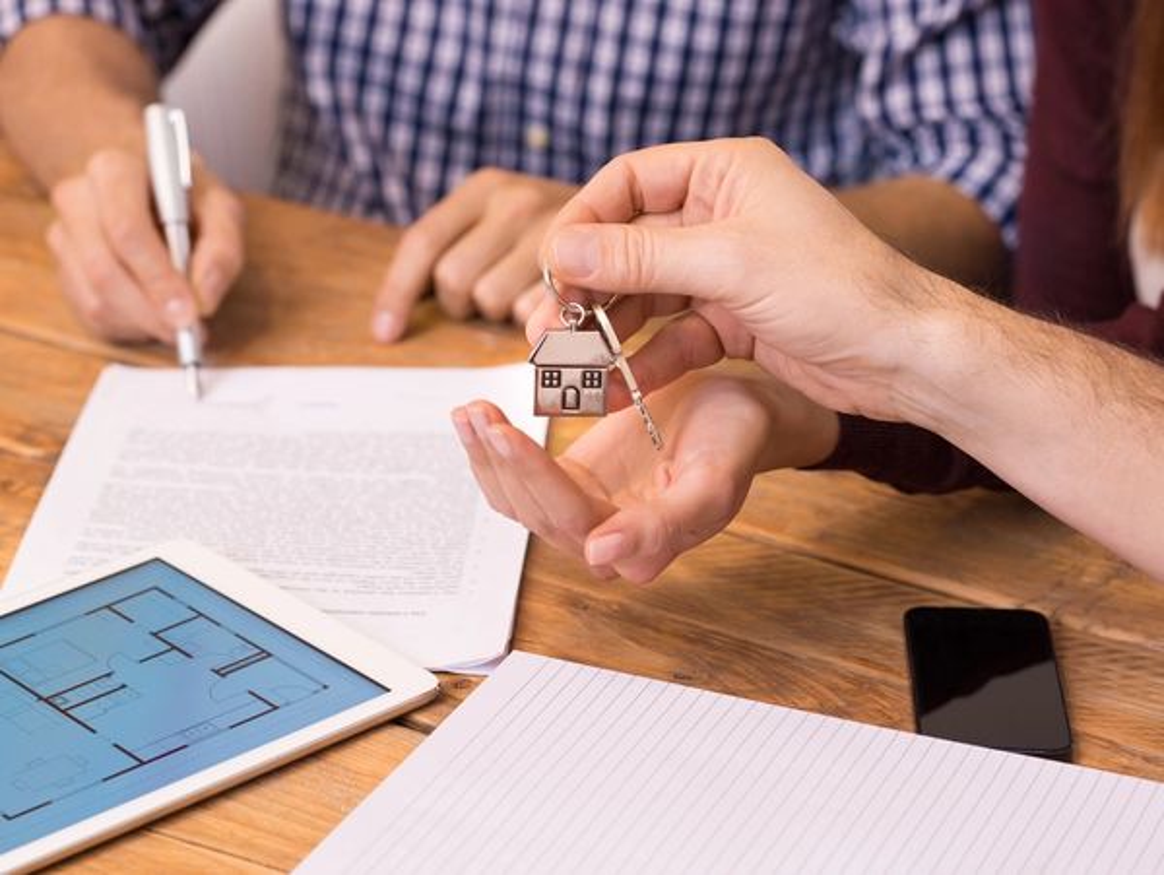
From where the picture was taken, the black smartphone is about 91.6 cm away.
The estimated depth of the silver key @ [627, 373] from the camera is 94.6 cm.
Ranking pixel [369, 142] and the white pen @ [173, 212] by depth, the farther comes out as pixel [369, 142].
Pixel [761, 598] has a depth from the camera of 97.4 cm.
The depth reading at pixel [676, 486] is 93.9 cm.
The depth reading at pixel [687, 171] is 95.1 cm.
